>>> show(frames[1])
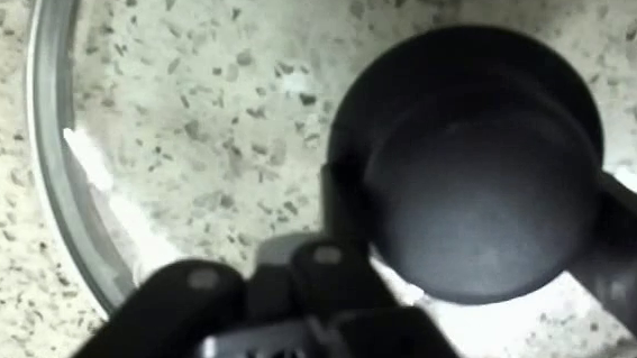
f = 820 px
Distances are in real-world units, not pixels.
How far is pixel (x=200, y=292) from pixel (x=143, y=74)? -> 4.2 inches.
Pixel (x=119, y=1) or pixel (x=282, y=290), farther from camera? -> Pixel (x=119, y=1).
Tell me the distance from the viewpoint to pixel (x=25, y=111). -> 8.4 inches.
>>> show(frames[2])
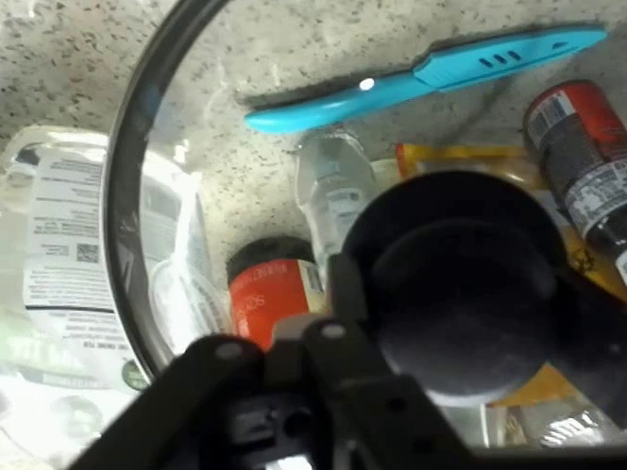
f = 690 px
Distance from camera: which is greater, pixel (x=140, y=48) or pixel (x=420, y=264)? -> Pixel (x=140, y=48).
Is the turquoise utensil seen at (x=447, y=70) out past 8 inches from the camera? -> Yes.
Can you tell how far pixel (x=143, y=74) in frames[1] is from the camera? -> 8.3 inches.
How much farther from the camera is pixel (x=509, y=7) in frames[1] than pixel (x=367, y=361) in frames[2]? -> 3.2 inches.
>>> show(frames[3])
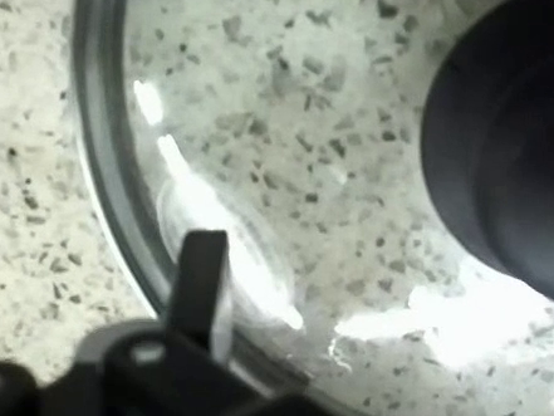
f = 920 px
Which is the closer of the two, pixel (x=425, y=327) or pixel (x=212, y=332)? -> Pixel (x=212, y=332).
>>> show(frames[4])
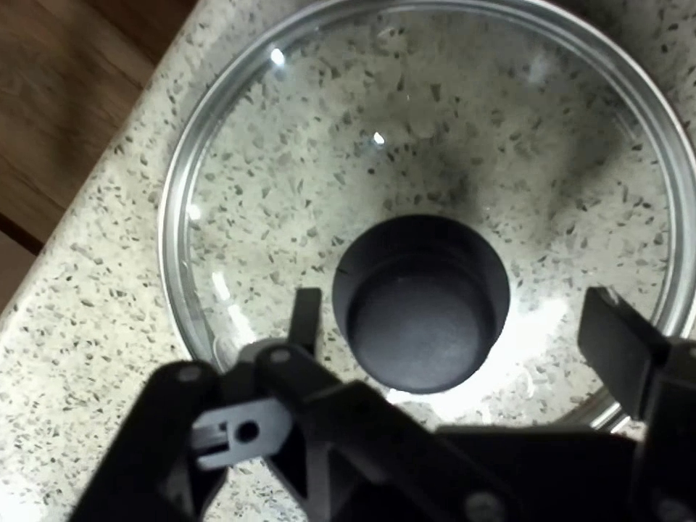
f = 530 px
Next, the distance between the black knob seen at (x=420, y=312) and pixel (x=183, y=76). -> 4.8 inches.
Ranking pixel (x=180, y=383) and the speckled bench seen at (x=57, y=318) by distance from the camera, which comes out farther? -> The speckled bench seen at (x=57, y=318).
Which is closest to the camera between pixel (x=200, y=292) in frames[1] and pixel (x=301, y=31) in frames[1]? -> Pixel (x=200, y=292) in frames[1].
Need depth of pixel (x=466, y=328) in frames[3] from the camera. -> 8.3 inches.
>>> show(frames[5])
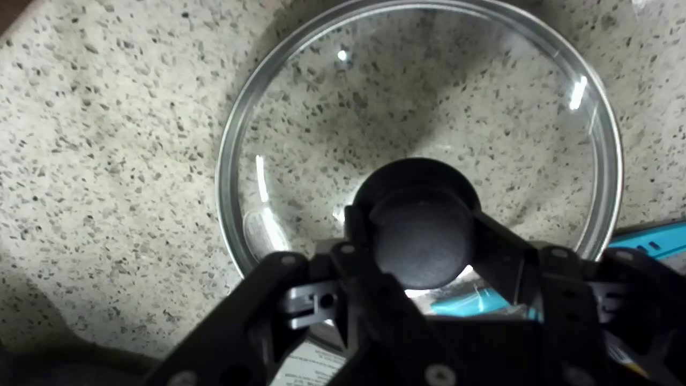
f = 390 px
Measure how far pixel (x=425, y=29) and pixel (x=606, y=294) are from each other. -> 5.3 inches.
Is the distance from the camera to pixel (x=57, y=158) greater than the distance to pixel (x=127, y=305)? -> No.
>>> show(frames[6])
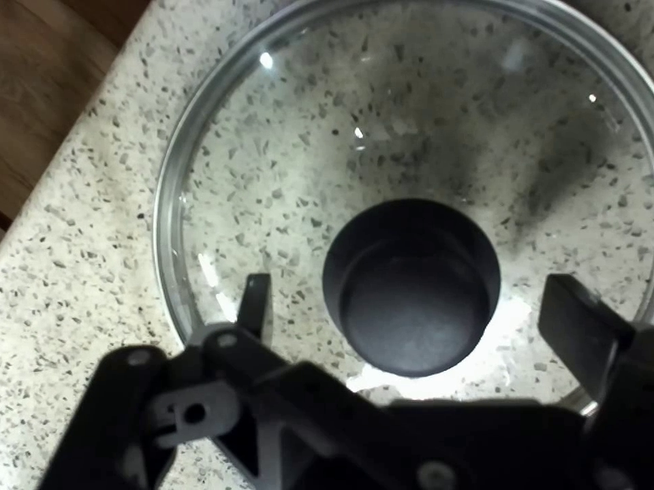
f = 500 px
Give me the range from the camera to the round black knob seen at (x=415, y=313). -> 5.6 inches.
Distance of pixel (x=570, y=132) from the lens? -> 6.9 inches.
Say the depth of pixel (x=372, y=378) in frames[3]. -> 8.5 inches.
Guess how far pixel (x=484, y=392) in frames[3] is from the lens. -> 8.5 inches.
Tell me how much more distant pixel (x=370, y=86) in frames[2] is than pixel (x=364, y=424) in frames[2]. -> 10.9 inches.
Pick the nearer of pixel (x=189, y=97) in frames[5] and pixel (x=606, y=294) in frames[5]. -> Pixel (x=606, y=294) in frames[5].
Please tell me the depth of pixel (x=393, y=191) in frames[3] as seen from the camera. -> 7.8 inches.
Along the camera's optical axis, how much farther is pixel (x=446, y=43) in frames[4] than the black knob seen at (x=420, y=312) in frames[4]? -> 1.3 inches.
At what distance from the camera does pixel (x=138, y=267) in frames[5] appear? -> 9.0 inches.
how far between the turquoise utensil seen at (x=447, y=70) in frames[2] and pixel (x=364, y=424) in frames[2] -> 11.9 inches.
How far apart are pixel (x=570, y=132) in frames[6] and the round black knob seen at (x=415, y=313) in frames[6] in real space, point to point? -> 3.5 inches.
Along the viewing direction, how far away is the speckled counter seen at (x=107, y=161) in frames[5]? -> 7.9 inches.
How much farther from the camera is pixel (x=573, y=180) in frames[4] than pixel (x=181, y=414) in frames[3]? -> 3.2 inches.
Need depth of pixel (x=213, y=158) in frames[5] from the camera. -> 8.0 inches.
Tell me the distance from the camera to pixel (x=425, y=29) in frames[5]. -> 7.3 inches.
